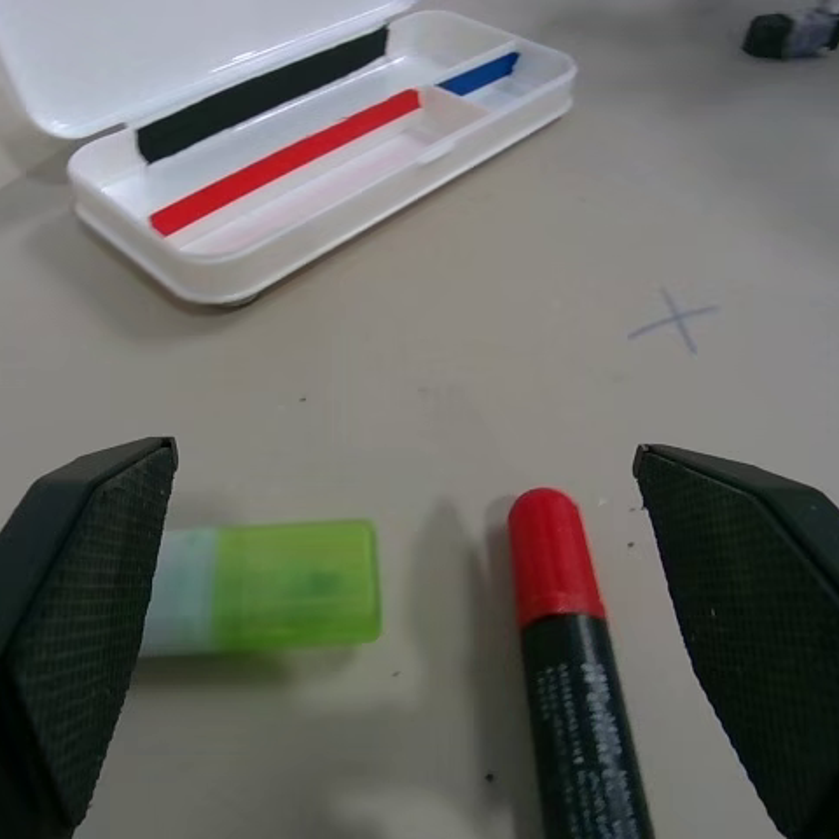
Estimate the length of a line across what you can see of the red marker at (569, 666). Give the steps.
Physical span ≈ 1.7 cm
Edges: (524, 673), (614, 660)
Span in pixels = sqrt((614 - 524)^2 + (673 - 660)^2) = 91 px
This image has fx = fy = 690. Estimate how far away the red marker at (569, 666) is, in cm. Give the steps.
Depth = focal length * physical span / span in pixels = 690 * 1.7 / 91 = 12.9 cm
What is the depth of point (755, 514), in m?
0.074
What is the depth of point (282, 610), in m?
0.134
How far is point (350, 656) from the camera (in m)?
0.141
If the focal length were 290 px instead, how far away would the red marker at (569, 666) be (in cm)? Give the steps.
Depth = focal length * physical span / span in pixels = 290 * 1.7 / 91 = 5.4 cm
